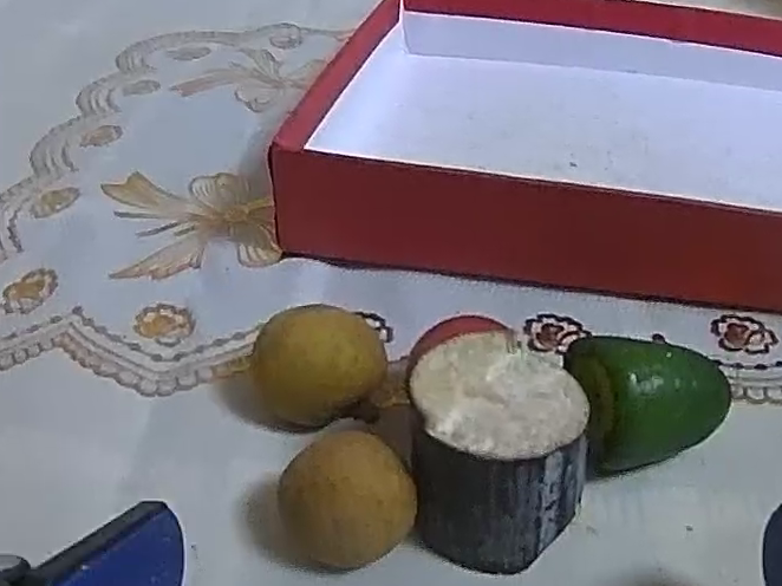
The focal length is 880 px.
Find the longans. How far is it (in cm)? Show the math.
Location: (344, 500)
Endpoints: (314, 439), (376, 561)
Size in pixels = √((376 − 314)² + (561 − 439)²) = 137 px
Physical size ≈ 2.6 cm
Depth = focal length × physical size ÷ size in pixels = 880 × 2.6 ÷ 137 = 16.7 cm
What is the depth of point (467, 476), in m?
0.157
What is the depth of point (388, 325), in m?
0.231
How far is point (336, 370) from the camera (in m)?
0.187
